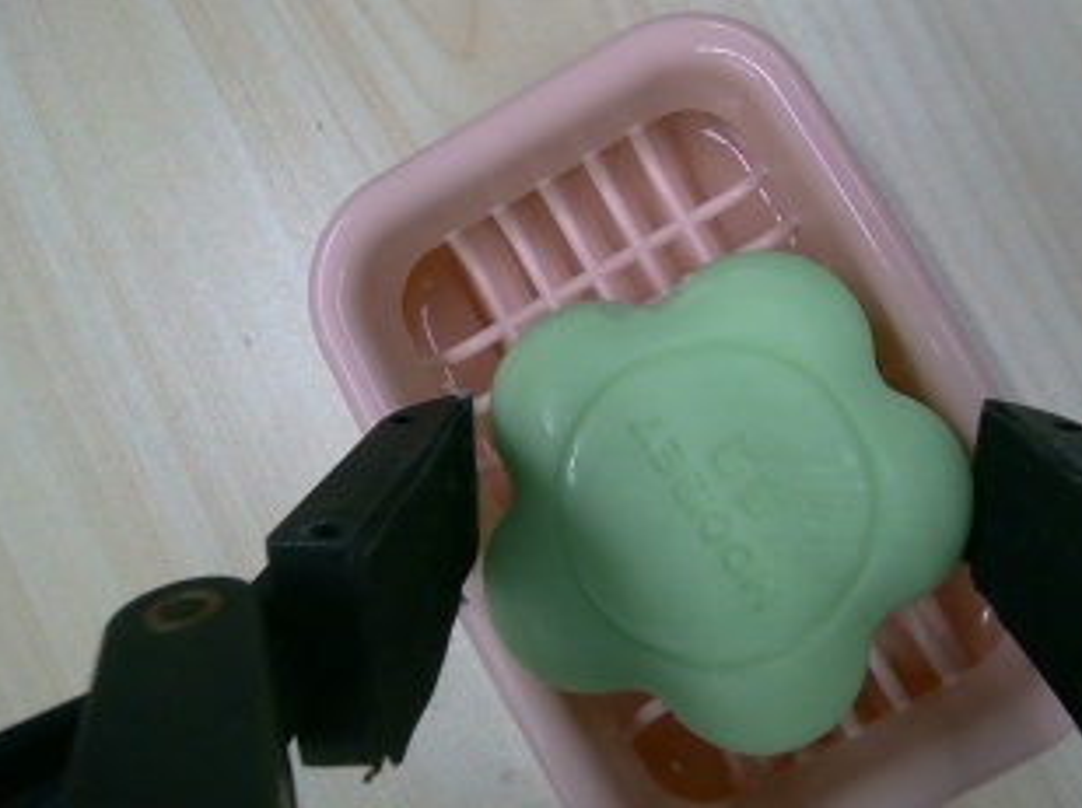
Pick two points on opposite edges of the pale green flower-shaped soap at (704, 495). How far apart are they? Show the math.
Real size ≈ 6.0 cm
Endpoints: (562, 685), (851, 299)
Size in the image = √((851 - 562)² + (685 - 299)²) = 482 px
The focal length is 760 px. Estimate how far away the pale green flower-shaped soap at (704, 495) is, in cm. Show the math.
Depth = focal length · real size / size in the image = 760 · 6.0 / 482 = 9.5 cm
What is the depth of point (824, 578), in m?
0.090
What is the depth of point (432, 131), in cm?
15.0
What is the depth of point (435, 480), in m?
0.080
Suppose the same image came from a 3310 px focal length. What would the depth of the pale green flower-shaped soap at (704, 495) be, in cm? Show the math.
Depth = focal length · real size / size in the image = 3310 · 6.0 / 482 = 41.2 cm
